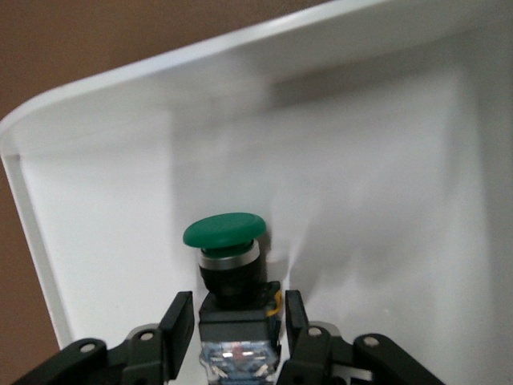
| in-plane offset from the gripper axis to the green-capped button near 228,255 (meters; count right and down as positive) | [0.00, -0.03] |
